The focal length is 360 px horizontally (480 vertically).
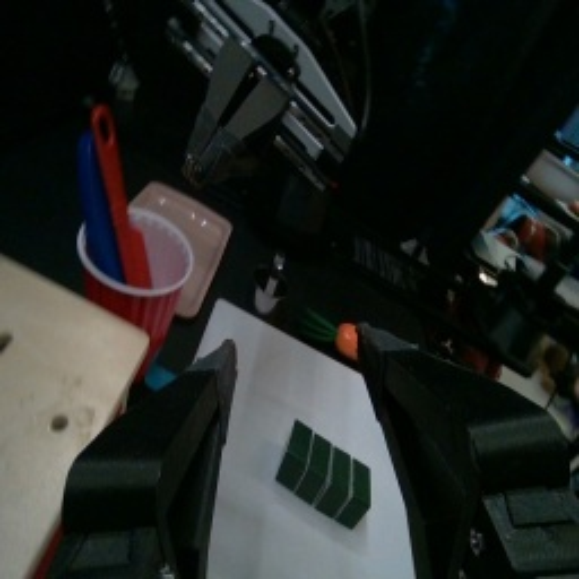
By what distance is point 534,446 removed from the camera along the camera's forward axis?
0.237 ft

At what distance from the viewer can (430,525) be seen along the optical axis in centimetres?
10.0

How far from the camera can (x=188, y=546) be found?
98 mm

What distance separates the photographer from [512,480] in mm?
72

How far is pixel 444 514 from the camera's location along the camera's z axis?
0.333 ft

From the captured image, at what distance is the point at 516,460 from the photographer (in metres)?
0.072

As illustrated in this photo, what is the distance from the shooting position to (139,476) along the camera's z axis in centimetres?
7.0

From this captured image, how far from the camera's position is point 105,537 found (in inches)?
2.71

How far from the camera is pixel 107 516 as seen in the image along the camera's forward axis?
0.225 ft
